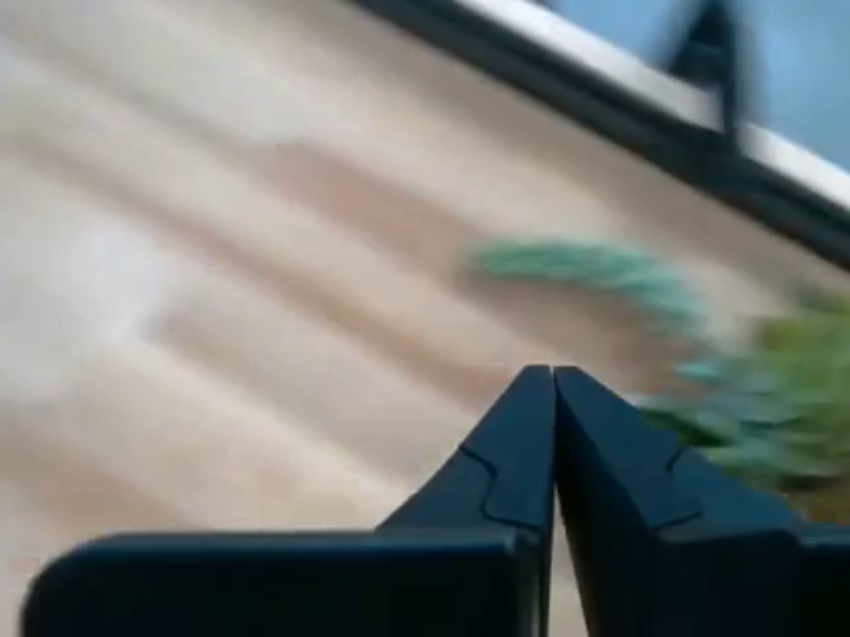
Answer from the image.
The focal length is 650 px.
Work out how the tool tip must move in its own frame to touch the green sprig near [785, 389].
Right 9.4 cm, down 6.4 cm, forward 11.0 cm.
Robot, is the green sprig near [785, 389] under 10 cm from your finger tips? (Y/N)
N.
